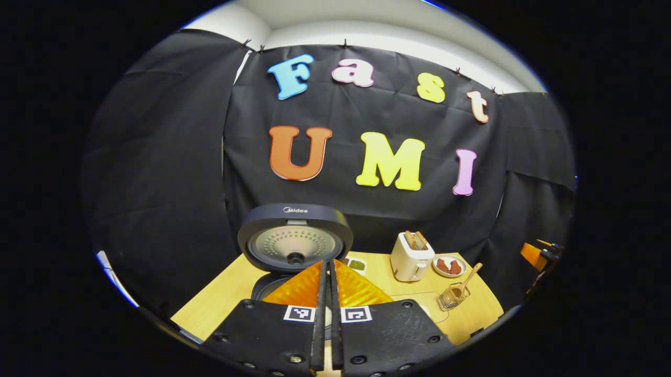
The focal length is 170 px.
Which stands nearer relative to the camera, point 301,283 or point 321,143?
point 301,283

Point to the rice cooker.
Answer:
[293, 238]

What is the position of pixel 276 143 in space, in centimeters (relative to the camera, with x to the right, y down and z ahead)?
(-28.1, -25.6, 75.1)

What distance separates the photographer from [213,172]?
26.74 inches

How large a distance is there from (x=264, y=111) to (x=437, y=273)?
1182 mm

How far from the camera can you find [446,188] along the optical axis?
0.74 meters

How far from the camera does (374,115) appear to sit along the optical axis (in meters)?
0.73

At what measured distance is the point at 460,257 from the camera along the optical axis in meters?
0.62

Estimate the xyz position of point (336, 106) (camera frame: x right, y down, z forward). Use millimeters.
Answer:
(14, -461, 721)

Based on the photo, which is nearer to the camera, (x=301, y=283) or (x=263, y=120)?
(x=301, y=283)

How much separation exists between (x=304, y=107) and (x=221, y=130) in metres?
0.45

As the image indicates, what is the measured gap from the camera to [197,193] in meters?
0.60

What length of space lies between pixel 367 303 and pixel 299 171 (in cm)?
75.6

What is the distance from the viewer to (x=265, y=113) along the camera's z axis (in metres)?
0.71

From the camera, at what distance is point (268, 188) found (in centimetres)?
79.6

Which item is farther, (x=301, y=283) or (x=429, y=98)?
(x=429, y=98)

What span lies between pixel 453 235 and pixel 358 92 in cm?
101.8

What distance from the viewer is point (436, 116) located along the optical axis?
0.69m

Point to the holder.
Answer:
(454,298)
